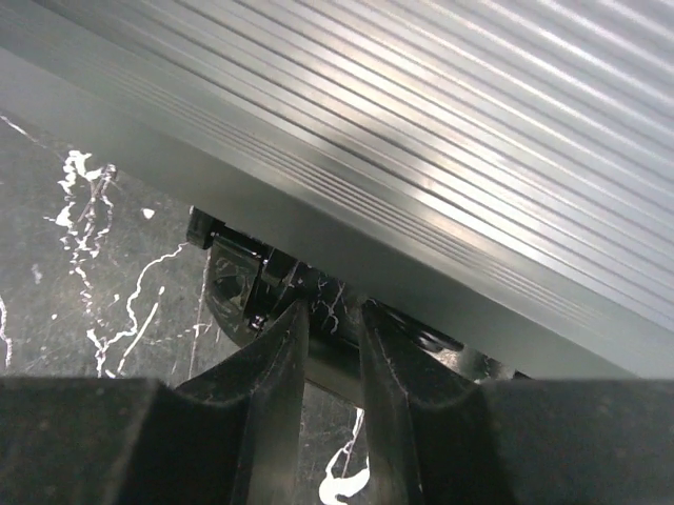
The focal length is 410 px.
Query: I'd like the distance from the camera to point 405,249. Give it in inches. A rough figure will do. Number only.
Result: 3
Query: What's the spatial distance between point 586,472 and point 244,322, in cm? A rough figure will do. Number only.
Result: 14
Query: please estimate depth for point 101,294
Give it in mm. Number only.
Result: 180
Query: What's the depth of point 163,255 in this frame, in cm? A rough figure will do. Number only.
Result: 18
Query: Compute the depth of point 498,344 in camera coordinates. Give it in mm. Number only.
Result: 84
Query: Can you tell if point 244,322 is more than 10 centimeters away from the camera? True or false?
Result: True
